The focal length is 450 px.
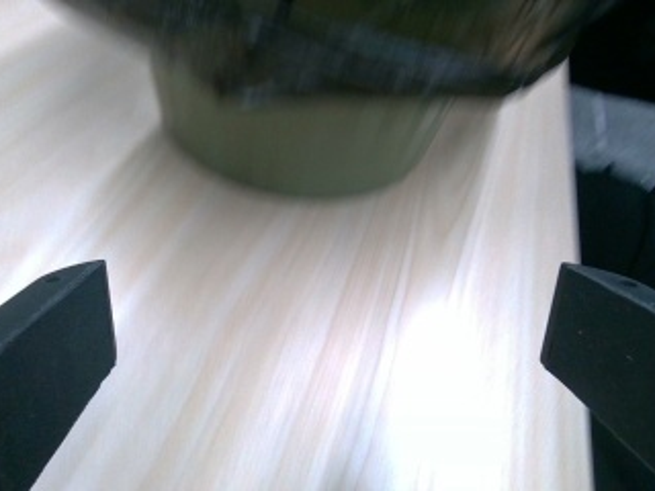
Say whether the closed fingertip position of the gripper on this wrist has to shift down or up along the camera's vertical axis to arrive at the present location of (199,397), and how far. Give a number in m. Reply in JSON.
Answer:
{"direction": "down", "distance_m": 0.046}

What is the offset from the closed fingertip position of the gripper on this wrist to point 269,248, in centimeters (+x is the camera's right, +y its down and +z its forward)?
(-2.6, -0.6, 8.5)

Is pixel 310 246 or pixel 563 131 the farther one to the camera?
pixel 563 131

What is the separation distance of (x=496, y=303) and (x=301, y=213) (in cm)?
9.6

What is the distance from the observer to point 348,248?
0.206m

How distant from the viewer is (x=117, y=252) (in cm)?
18.3

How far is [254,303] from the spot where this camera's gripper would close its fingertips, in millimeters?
74

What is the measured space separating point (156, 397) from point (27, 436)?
9.3 cm

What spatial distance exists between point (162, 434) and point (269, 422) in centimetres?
3.6

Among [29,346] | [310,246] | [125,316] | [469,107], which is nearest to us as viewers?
[29,346]

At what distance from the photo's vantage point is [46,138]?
0.217 m

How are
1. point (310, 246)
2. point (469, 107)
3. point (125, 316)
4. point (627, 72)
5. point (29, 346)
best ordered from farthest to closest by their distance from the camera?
point (627, 72) → point (469, 107) → point (310, 246) → point (125, 316) → point (29, 346)

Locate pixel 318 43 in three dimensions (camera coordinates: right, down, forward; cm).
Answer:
(-0.4, -7.0, 15.4)

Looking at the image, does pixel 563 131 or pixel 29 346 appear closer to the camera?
pixel 29 346

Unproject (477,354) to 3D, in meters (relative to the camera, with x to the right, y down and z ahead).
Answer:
(0.060, 0.044, 0.184)

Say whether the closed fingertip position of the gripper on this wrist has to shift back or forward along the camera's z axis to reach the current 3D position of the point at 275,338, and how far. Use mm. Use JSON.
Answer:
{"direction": "forward", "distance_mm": 59}

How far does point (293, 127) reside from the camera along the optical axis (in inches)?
7.43

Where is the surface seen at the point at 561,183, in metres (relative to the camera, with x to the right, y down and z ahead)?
(0.133, -0.036, 0.266)

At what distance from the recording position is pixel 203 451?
0.143 metres

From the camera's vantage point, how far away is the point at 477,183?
25.2cm

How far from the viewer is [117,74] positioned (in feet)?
0.853

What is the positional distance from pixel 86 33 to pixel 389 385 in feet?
0.955

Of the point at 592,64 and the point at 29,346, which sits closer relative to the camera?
the point at 29,346

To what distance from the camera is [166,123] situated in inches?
9.13

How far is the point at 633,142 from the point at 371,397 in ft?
5.705

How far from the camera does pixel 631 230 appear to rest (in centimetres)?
40.1

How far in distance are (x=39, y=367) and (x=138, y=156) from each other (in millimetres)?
176
